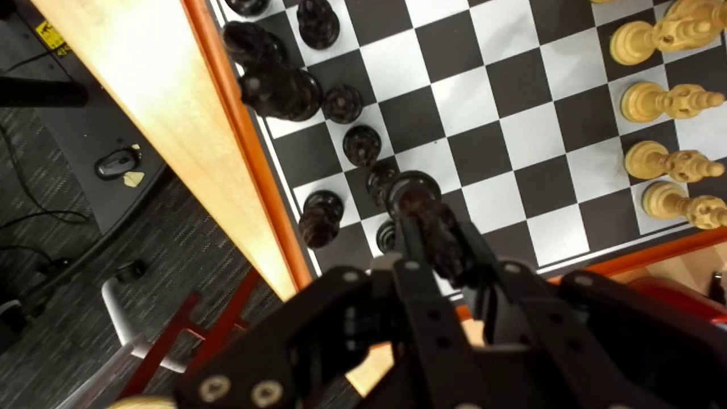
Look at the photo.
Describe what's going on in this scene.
A black gripper is holding a dark chess piece over a black and white board with an orange-brown edge. More dark pieces stand on the left side and cream-coloured ones on the right. Off the board to the left there's a dark surface with a computer mouse, above a dark grey floor.
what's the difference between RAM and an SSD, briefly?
RAM is fast temporary memory that loses its contents without power, while an SSD keeps data when the machine is off.
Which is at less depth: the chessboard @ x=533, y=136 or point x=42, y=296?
chessboard @ x=533, y=136
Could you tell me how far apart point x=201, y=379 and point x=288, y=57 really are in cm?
25.1
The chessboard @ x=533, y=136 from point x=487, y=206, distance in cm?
6.0
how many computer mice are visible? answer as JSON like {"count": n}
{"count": 1}
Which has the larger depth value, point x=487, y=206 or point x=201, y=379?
point x=487, y=206
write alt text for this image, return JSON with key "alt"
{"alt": "Overhead view of a black gripper holding a dark chess piece above a chessboard, with dark pieces on the left and cream pieces on the right."}
